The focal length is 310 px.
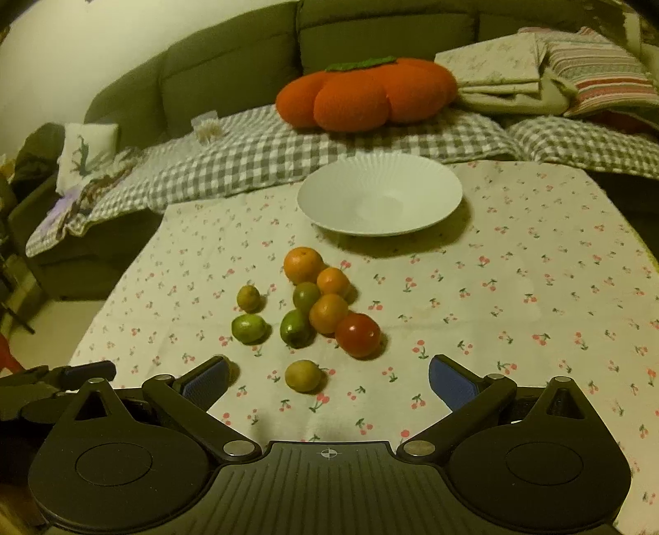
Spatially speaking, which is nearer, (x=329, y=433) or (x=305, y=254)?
(x=329, y=433)

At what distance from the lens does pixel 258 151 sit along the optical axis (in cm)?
51.3

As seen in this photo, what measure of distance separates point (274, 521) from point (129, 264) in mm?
893

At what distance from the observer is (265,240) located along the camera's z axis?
40.5 centimetres

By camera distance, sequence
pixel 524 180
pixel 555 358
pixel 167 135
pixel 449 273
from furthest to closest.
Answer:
1. pixel 167 135
2. pixel 524 180
3. pixel 449 273
4. pixel 555 358

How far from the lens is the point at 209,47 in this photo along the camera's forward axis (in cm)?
80.3

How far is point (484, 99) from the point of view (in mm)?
502

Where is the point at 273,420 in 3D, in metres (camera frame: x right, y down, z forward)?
(-0.045, 0.106, 0.220)

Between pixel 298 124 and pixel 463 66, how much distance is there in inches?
17.19

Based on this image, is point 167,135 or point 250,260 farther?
point 167,135

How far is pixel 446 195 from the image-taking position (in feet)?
1.136

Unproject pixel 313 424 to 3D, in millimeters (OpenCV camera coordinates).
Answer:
(-13, 105, 214)

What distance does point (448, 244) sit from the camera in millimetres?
321

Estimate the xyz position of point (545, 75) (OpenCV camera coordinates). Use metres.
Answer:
(0.457, -0.447, 0.416)

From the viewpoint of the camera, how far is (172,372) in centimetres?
27.7

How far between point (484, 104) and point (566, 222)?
0.365m

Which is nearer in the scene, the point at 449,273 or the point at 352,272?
the point at 449,273

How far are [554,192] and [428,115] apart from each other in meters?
0.239

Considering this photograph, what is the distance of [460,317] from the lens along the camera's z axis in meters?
0.251

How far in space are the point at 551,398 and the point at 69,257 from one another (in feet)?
3.916

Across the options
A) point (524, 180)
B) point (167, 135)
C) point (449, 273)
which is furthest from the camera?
point (167, 135)

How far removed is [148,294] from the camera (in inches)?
14.96

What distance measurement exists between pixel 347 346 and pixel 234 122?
0.818 m
